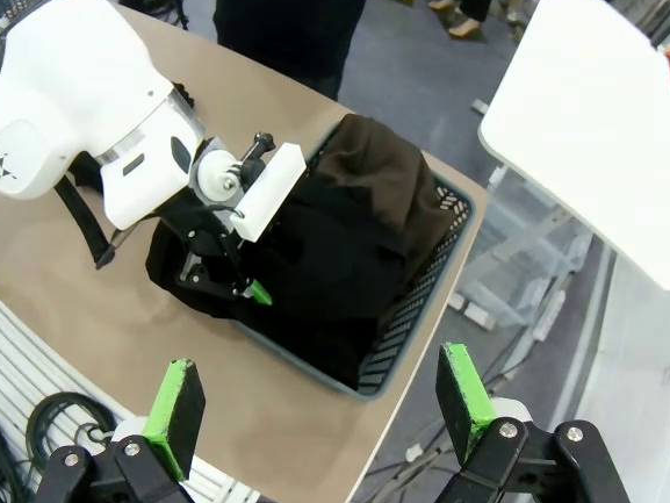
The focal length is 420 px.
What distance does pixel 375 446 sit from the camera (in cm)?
53.1

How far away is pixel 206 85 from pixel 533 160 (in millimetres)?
647

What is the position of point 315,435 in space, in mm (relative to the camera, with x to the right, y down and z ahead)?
(-26, 242, 523)

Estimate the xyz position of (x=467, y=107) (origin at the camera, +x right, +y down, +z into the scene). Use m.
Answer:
(0.671, -0.730, 1.992)

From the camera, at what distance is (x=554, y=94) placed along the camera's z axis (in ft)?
2.90

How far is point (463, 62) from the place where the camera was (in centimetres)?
213.3

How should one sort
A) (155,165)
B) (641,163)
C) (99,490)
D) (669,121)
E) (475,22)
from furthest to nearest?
(475,22), (669,121), (641,163), (155,165), (99,490)

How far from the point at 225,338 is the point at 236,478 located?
18.8 cm

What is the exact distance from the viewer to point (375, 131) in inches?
19.93

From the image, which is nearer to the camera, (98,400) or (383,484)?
(98,400)

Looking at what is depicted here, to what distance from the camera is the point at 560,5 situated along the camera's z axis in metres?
1.09

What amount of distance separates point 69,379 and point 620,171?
1.24 m

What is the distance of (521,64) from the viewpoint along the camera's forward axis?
897 millimetres

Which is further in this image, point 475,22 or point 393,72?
point 475,22

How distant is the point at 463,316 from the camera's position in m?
1.62

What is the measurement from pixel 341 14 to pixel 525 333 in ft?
4.75

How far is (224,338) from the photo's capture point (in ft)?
1.79

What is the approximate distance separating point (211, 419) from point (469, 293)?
4.291ft

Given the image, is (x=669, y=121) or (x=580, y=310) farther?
(x=580, y=310)

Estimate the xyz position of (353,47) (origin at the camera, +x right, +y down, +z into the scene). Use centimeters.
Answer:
(9.5, -105.0, 200.2)

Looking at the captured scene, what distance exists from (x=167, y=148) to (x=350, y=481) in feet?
1.53

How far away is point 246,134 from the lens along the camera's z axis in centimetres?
66.5

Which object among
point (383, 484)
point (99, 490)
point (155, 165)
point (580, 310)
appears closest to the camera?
point (99, 490)
